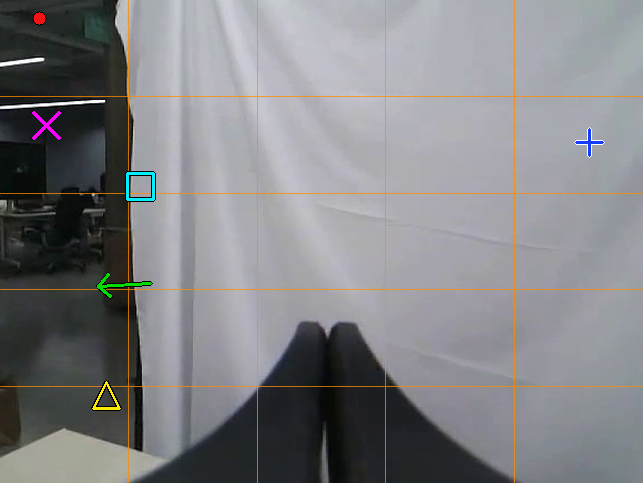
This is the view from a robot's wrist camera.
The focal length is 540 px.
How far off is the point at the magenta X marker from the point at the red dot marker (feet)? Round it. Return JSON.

{"estimate_ft": 4}

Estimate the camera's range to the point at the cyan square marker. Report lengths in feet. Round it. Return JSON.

{"estimate_ft": 3}

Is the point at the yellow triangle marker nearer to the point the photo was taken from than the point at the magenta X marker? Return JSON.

{"estimate": true}

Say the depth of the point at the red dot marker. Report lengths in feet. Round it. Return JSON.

{"estimate_ft": 15}

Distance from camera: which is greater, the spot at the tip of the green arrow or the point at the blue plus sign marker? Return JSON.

{"estimate": "spot at the tip of the green arrow"}

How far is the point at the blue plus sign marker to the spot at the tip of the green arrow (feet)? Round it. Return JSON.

{"estimate_ft": 16}

